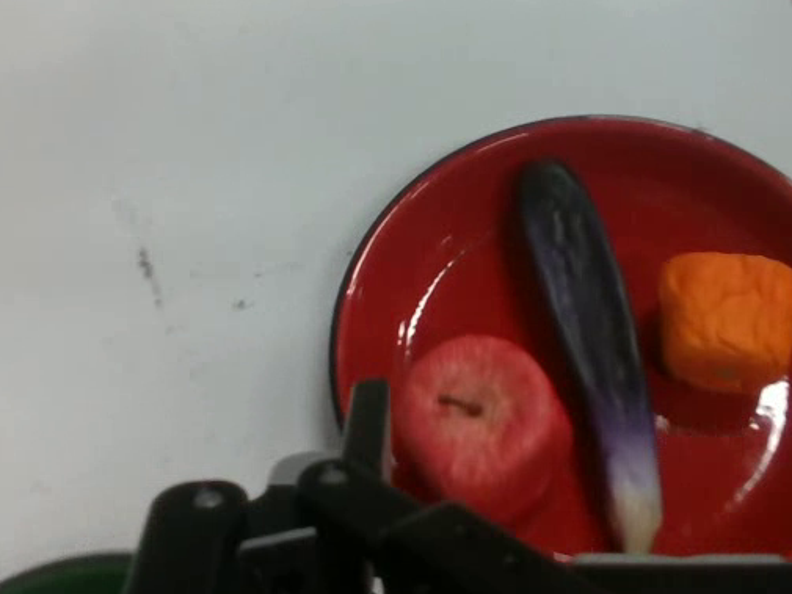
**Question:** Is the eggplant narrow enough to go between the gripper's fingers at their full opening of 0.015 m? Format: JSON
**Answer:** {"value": false}

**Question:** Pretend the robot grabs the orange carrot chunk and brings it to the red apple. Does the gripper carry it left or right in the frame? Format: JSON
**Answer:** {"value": "left"}

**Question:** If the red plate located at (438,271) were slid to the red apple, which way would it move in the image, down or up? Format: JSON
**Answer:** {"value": "down"}

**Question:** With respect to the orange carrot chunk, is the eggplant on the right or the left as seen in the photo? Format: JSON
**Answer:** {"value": "left"}

